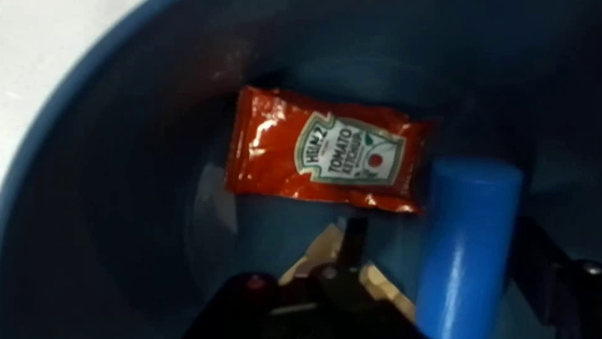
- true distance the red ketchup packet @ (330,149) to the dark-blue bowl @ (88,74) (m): 0.077
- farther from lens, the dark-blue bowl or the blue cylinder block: blue cylinder block
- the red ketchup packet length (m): 0.060
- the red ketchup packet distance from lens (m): 0.143
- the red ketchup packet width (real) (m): 0.033
